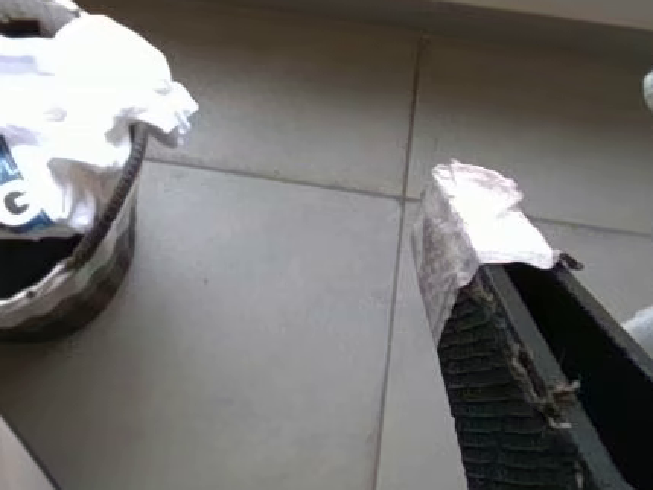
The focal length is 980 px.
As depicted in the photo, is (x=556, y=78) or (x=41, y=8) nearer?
(x=41, y=8)

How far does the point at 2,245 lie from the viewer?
2.805 feet

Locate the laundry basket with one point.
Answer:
(57, 285)

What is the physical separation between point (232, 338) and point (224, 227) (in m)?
0.14

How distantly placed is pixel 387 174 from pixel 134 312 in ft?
1.19

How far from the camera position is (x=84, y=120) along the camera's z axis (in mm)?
857

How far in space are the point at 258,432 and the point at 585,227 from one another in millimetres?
472

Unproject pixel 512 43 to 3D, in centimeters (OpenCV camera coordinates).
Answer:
(23.0, -26.0, 133.3)

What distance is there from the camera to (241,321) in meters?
1.21

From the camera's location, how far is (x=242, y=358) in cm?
120.2

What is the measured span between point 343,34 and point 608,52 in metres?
0.33

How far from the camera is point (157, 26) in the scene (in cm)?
128.7

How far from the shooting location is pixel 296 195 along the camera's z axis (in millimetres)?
1255

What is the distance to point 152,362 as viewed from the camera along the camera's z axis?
118.7cm

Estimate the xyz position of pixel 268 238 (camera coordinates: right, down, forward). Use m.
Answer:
(-0.076, -0.009, 1.239)

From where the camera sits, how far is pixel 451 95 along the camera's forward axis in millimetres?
1307
